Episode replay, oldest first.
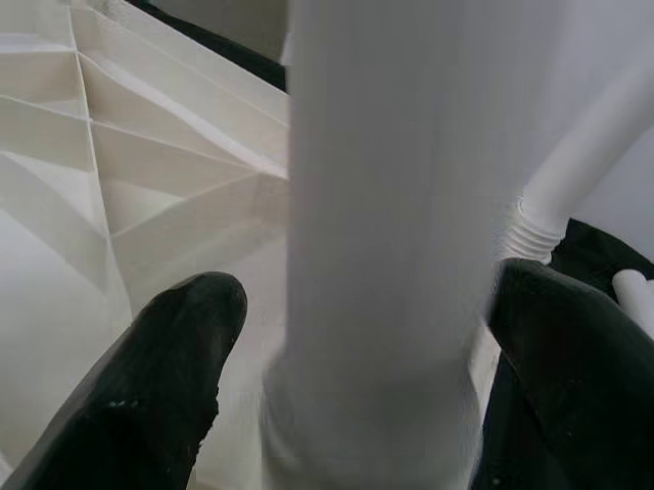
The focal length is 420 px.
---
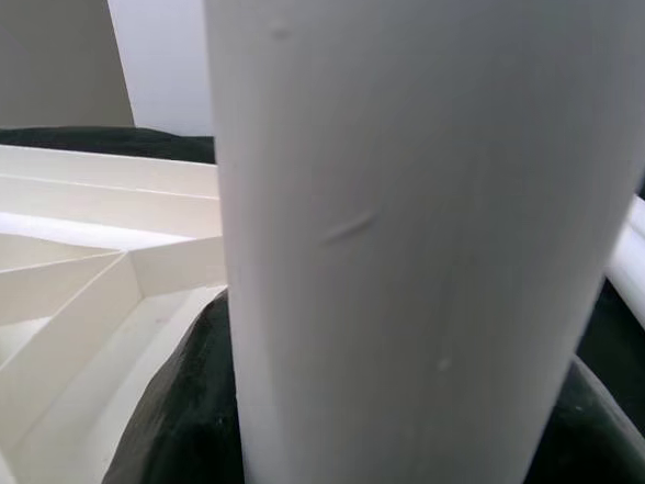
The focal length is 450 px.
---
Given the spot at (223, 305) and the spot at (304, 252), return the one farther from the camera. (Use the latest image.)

the spot at (223, 305)

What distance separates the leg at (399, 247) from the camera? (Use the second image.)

4.9cm

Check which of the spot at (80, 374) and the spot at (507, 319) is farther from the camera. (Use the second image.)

the spot at (80, 374)

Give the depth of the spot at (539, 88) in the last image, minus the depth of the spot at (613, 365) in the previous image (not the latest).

-2.0cm

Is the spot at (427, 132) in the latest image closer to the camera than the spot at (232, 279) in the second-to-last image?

yep

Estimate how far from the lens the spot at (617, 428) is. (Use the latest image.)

6.1cm

